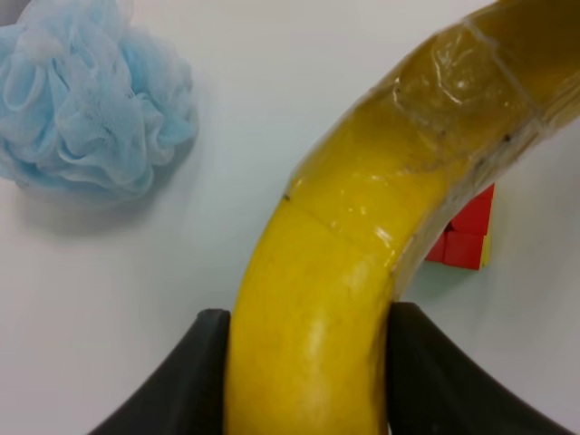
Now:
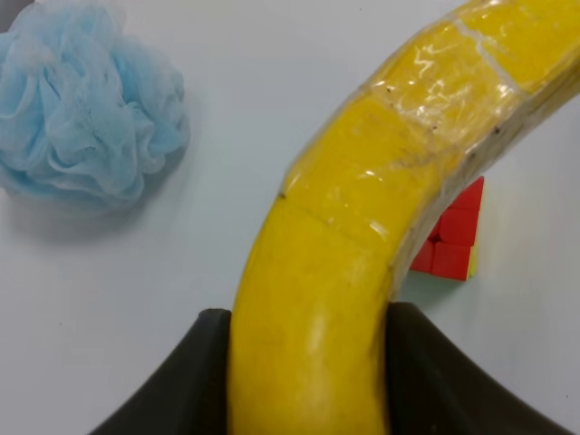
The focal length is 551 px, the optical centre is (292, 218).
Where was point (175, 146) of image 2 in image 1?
[184, 137]
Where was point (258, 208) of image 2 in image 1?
[268, 200]
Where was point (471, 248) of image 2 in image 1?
[484, 237]
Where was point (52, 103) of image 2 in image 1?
[61, 95]
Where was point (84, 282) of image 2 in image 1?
[94, 274]
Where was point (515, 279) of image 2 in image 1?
[528, 269]
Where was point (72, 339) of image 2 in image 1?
[82, 331]
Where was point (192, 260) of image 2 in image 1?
[202, 252]
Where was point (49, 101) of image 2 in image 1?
[58, 93]
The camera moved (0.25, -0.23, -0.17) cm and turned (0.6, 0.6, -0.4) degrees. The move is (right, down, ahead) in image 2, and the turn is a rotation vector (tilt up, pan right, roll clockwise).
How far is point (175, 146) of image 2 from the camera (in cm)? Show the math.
Same point in image 1: (184, 137)
Lens distortion: small
Corrected for the turn = (184, 137) rotated by (-0.6, -0.6, 0.4) degrees = (179, 142)
Parallax in x = 179 - 175 = 4 px, too small to triangulate
Depth by eye ≈ 38.3 cm
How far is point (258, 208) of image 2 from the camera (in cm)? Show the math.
Same point in image 1: (268, 200)
Lens distortion: small
Corrected for the turn = (268, 200) rotated by (-0.6, -0.6, 0.4) degrees = (262, 206)
Parallax in x = 262 - 258 = 4 px, too small to triangulate
Depth by eye ≈ 38.3 cm
